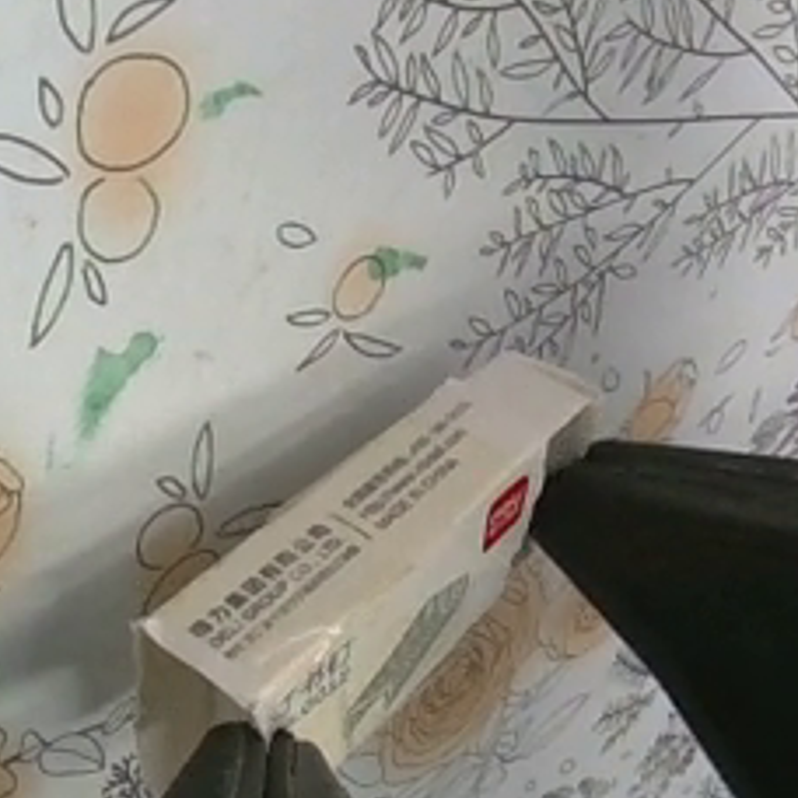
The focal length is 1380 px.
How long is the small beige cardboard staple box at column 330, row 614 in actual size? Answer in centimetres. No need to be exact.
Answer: Best guess, 7 cm.
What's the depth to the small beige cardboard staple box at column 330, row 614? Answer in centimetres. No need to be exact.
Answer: Close to 14 cm.
